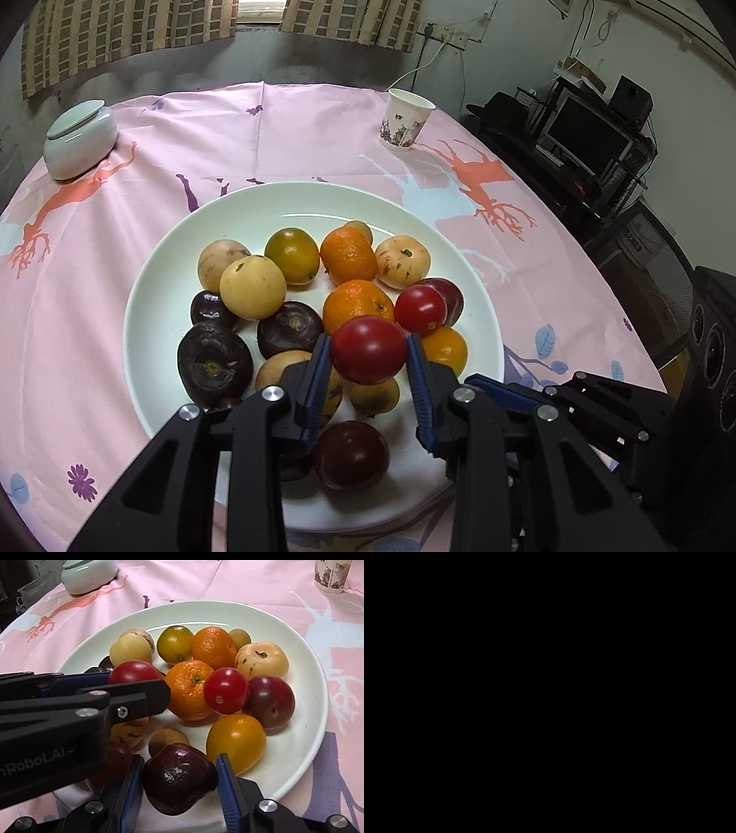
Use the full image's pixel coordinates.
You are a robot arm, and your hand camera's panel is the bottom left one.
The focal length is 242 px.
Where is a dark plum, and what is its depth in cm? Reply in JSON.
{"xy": [179, 777], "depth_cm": 10.3}
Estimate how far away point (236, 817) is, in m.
0.075
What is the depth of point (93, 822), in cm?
7.0
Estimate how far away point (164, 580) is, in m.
0.426
